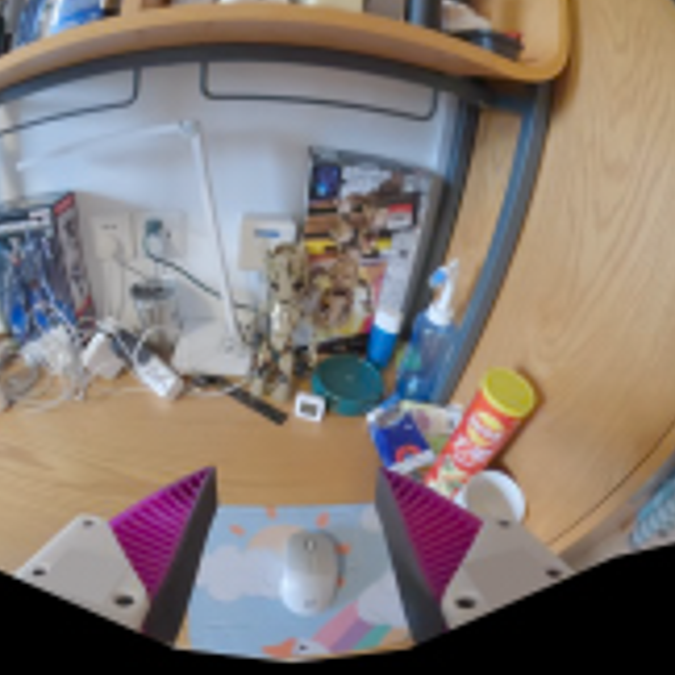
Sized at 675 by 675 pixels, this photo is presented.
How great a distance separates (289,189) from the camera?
564 mm

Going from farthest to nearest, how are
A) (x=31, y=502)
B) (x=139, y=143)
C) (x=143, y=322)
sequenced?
1. (x=143, y=322)
2. (x=139, y=143)
3. (x=31, y=502)

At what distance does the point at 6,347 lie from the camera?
0.519m

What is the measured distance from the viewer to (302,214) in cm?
59.1

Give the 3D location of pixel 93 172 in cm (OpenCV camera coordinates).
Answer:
(-40.7, -28.5, 47.1)

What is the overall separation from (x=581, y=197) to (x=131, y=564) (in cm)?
45.7

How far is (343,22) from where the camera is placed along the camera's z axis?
0.212m

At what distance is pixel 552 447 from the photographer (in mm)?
371

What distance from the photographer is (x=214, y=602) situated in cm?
32.9

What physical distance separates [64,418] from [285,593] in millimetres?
446

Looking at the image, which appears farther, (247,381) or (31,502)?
(247,381)

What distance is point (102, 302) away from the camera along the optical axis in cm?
62.5

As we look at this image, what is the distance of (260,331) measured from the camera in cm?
62.8

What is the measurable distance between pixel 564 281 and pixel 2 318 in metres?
0.987

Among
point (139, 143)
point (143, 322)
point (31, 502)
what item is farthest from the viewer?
point (143, 322)

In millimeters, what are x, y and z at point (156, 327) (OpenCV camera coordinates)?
(-321, -18, 594)

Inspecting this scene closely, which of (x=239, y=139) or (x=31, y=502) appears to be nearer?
(x=31, y=502)

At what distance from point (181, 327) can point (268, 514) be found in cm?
40.4

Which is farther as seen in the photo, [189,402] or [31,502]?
[189,402]

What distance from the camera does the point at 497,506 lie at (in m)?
0.420

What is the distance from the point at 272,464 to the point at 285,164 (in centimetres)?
46.5

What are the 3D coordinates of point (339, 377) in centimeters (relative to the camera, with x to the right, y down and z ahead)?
(0.4, 6.8, 62.4)

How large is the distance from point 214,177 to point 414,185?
1.047 ft
